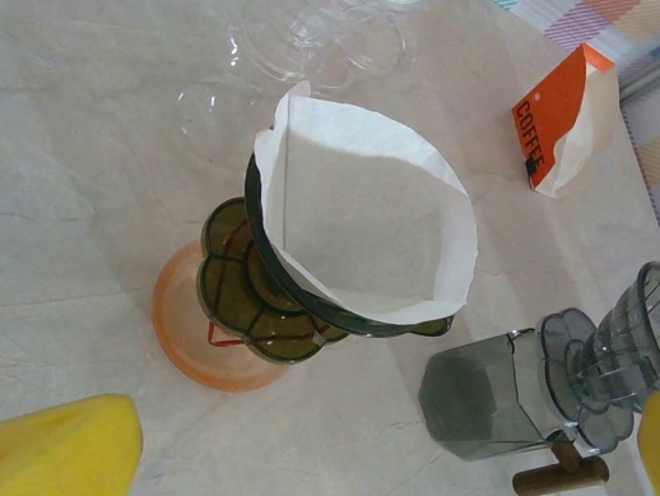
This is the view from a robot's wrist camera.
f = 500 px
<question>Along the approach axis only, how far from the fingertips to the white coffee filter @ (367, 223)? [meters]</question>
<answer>0.156 meters</answer>
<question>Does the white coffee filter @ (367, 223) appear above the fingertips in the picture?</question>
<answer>yes</answer>
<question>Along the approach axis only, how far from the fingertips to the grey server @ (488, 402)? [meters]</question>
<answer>0.195 meters</answer>
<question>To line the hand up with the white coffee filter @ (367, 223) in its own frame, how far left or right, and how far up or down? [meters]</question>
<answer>left: 0.009 meters and down: 0.033 meters</answer>
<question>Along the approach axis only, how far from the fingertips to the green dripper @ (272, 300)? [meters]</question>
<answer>0.145 meters</answer>
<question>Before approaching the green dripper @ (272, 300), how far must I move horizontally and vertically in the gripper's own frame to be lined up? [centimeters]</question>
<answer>left: 5.8 centimeters and down: 7.0 centimeters</answer>
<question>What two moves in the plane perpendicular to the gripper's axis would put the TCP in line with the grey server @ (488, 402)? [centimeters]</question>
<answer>right: 7.3 centimeters and down: 19.0 centimeters</answer>
